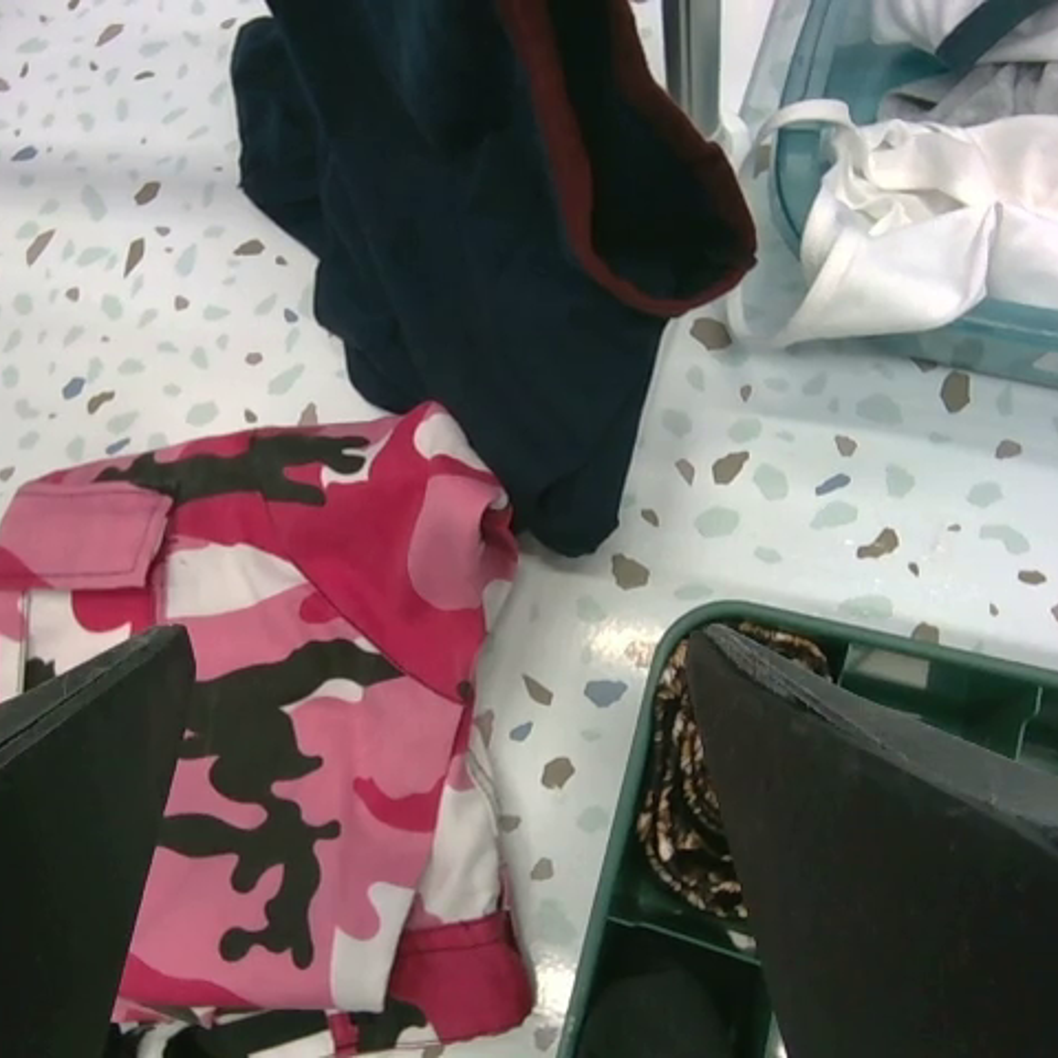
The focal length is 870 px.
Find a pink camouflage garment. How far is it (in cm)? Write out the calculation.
Location: (333, 563)
Opposite edges: (232, 434), (249, 1009)
Apparent size = √((249 − 232)² + (1009 − 434)²) = 575 px
Real size ≈ 26.0 cm
Depth = focal length × real size / apparent size = 870 × 26.0 / 575 = 39.3 cm
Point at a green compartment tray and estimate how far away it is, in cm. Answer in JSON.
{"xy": [1054, 721], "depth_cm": 29.6}
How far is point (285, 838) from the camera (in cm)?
37.5
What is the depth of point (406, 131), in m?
0.384
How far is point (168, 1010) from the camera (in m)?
0.365
